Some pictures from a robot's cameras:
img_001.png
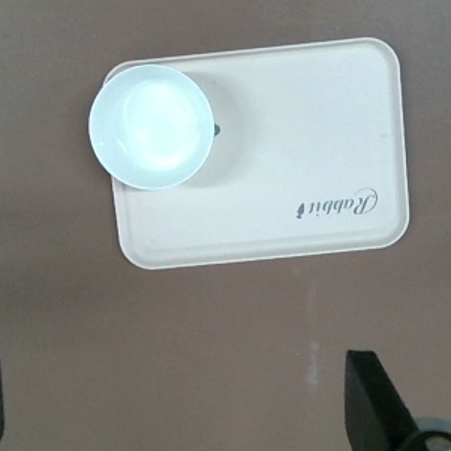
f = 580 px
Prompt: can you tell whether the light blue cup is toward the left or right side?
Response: left

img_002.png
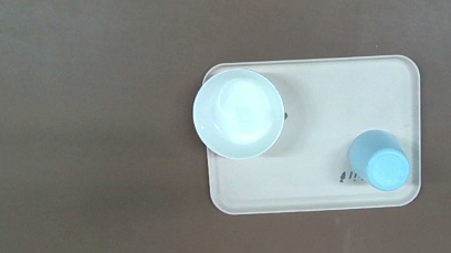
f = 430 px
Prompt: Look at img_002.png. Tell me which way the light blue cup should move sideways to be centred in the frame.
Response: left

